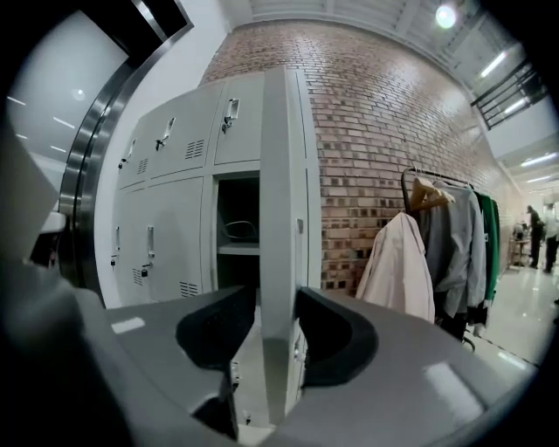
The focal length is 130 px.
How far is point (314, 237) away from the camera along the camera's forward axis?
27.8 cm

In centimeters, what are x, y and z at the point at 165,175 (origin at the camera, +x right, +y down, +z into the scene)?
(-37.9, -15.2, 34.1)

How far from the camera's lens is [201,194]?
31.8cm

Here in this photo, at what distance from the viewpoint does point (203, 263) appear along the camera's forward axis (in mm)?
304

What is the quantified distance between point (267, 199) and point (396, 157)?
0.96 m

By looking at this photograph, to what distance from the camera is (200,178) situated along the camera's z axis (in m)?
0.32

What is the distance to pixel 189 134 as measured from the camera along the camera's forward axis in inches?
12.99

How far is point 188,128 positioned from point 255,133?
0.838ft

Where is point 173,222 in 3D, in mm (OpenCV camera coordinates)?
(-317, 1, 328)

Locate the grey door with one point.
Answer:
[280, 218]

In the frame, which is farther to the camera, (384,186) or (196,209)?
(384,186)

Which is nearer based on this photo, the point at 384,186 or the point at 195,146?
the point at 195,146

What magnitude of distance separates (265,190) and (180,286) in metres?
0.42

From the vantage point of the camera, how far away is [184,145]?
331mm

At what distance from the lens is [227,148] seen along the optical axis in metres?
0.31

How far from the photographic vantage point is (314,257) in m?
0.27

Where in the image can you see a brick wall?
[368, 131]

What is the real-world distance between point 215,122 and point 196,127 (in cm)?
7.2

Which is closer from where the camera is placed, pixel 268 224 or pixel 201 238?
pixel 268 224
